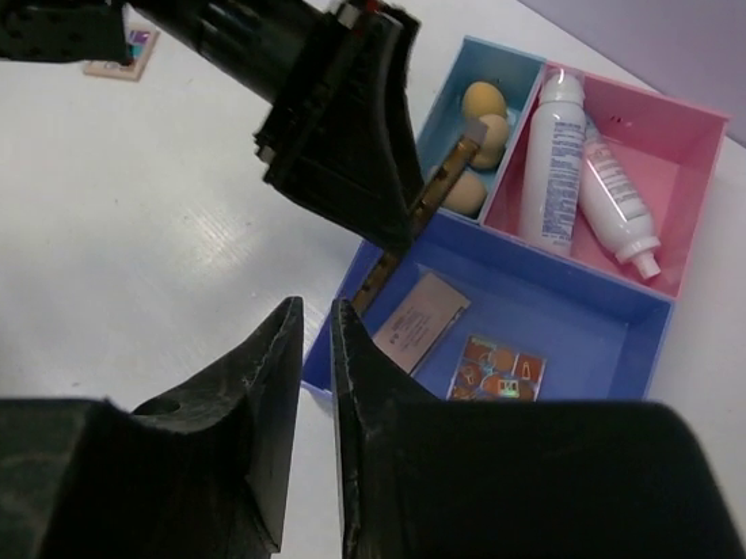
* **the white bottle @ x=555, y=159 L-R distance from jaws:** 17.8 cm right
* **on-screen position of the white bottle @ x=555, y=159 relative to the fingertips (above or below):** above
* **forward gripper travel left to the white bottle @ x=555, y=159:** 24.2 cm
